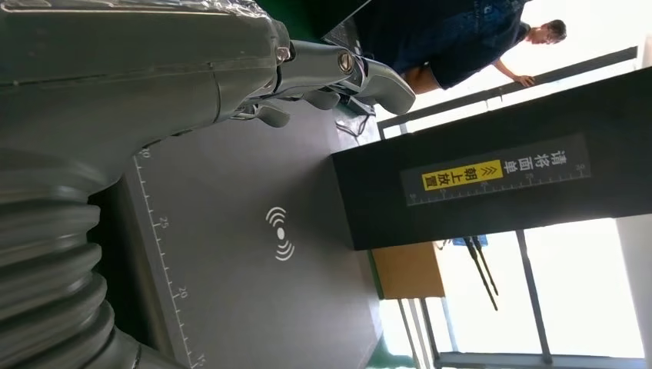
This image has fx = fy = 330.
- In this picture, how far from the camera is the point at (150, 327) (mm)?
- About 205mm.
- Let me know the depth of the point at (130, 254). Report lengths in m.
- About 0.203m.
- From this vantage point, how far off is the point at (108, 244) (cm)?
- About 20.1cm.
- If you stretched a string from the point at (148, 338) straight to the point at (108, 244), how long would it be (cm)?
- About 6.3cm.
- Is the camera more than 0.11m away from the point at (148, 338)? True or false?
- True.
